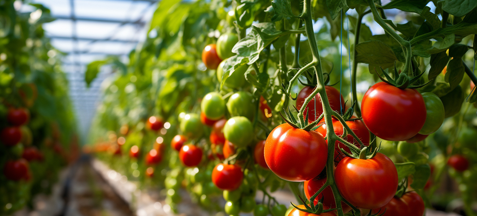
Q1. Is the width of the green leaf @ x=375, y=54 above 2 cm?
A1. yes

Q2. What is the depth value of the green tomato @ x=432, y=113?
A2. ~43.2 cm

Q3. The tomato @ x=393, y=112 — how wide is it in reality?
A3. ~7.3 cm

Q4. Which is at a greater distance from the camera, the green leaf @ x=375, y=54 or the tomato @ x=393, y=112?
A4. the green leaf

